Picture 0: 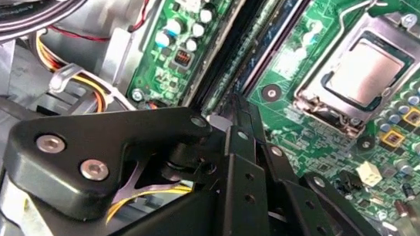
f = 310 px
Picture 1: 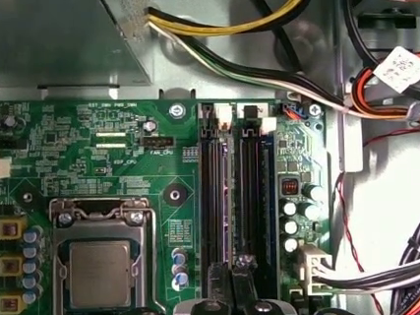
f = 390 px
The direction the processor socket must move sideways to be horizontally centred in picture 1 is right.
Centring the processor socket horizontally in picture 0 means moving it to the left.
